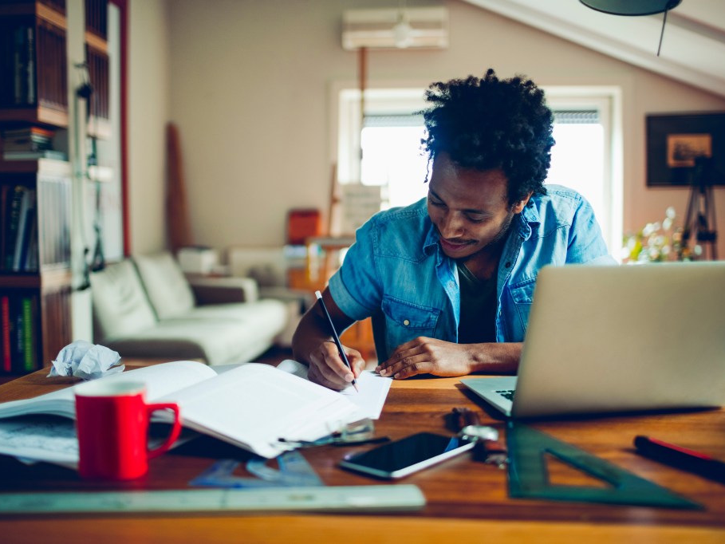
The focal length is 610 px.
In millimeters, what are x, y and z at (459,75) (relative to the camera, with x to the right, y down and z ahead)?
(756, -1529, 4775)

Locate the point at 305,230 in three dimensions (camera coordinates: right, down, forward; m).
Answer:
(-0.45, -0.33, 4.88)

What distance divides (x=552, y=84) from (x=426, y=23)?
3.48 ft

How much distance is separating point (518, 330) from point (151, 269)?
2.95m

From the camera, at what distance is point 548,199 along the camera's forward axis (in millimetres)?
1501

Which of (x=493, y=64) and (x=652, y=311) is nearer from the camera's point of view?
(x=652, y=311)

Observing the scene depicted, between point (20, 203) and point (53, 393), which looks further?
point (20, 203)

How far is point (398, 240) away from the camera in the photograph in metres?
1.52

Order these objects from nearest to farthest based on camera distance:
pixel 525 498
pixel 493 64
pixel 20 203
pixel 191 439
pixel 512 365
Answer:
pixel 525 498
pixel 191 439
pixel 512 365
pixel 20 203
pixel 493 64

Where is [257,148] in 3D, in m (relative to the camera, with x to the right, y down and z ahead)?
(-0.86, -1.00, 4.97)

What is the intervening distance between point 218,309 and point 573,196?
9.84 feet

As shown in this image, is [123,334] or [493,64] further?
[493,64]

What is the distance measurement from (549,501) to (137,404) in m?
0.44

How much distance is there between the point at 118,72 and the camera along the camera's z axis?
13.3 feet

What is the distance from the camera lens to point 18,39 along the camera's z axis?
109 inches

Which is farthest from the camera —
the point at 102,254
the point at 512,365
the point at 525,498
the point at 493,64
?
the point at 493,64

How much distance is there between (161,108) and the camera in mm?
4853

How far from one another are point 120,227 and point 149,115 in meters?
1.02

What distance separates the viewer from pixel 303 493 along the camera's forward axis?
0.62m

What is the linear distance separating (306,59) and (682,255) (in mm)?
3119

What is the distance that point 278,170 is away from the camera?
496 centimetres

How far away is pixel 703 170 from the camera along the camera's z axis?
4.44m

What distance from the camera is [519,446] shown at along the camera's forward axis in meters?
0.78
